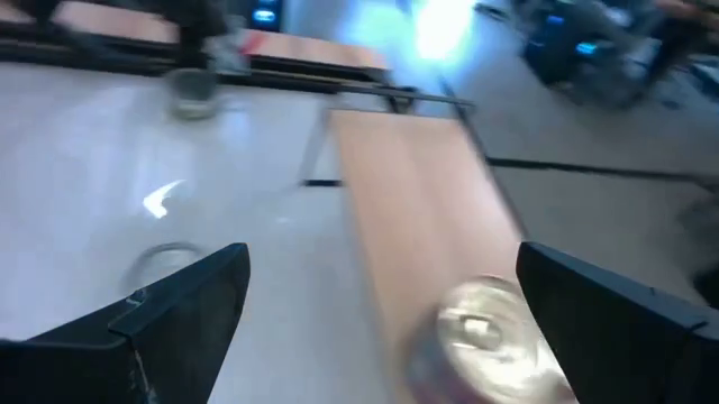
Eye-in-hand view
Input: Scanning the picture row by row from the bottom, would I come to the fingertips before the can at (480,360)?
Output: no
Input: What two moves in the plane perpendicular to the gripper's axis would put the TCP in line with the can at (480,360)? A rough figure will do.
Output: 6cm to the right; 11cm down
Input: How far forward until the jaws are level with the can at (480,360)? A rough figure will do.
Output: 8cm
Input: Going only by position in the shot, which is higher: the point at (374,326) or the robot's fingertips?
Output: the robot's fingertips
